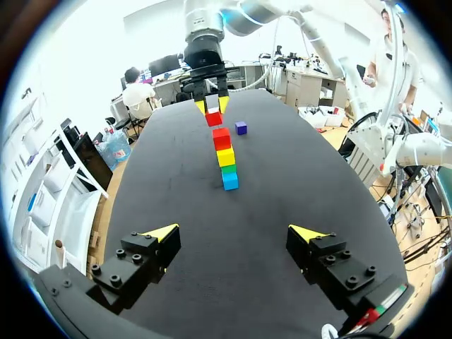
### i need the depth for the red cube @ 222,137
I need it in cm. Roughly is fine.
The camera is 26 cm from the red cube @ 222,137.

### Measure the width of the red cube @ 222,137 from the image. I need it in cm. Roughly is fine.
Roughly 3 cm.

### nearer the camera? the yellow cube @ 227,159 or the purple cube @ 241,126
The yellow cube is closer.

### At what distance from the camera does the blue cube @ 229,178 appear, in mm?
It's about 308 mm away.

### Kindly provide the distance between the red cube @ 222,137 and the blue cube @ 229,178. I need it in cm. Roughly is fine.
About 9 cm.

